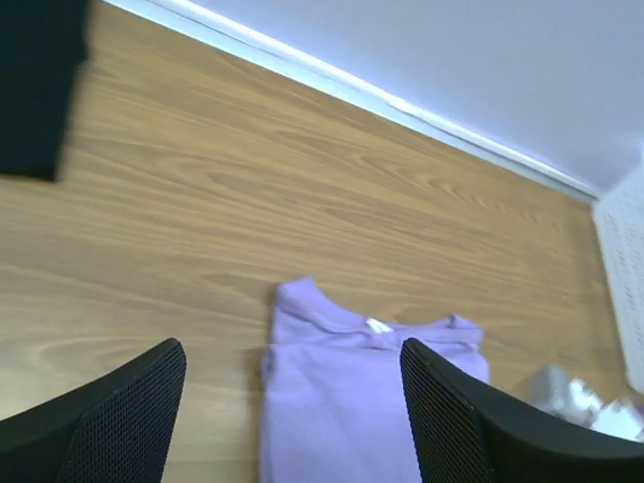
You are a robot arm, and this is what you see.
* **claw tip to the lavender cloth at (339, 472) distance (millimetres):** 277
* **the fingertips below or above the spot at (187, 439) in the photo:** above
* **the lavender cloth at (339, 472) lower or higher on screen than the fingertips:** lower
